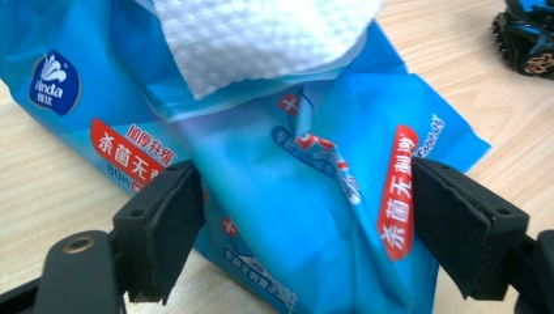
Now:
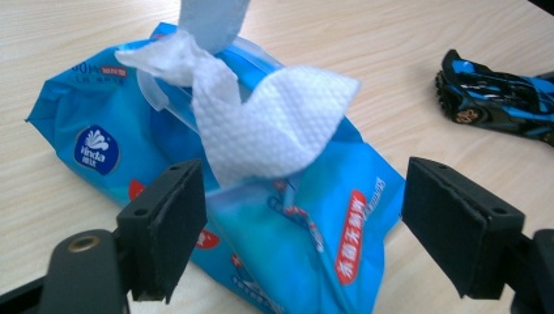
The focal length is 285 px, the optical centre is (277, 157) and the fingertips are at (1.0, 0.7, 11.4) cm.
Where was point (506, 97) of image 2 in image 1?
out of view
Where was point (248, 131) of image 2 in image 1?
out of view
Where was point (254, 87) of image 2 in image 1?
out of view
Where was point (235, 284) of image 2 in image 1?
[229, 261]
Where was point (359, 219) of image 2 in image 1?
[410, 164]
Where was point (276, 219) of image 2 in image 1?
[285, 160]
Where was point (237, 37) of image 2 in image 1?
out of view
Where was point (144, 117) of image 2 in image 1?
[106, 25]
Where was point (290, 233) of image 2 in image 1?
[307, 182]
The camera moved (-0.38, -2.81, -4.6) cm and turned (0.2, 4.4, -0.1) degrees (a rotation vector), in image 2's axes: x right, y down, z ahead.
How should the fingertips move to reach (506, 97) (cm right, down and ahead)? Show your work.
Same point in image 1: out of view, so can't triangulate
Depth ≈ 25.9 cm
Right of the camera ≈ 21.1 cm
Down from the camera ≈ -5.5 cm
Offset = (right, down, depth) - fingertips = (21.1, -5.5, 25.9) - (1.0, 0.7, 11.4) = (20.1, -6.2, 14.5) cm
Between the fingers? no
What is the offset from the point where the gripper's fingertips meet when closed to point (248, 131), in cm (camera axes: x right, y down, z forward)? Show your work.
Same point in image 1: out of view, so can't triangulate
Depth ≈ 11.1 cm
Right of the camera = (x - centre x) · depth / focal length = (248 - 277) · 11.1 / 285 = -1.1 cm
Down from the camera = (y - centre y) · depth / focal length = (131 - 157) · 11.1 / 285 = -1.0 cm
Offset = (right, down, depth) - fingertips = (-1.1, -1.0, 11.1) - (1.0, 0.7, 11.4) = (-2.1, -1.7, -0.3) cm
Between the fingers? maybe
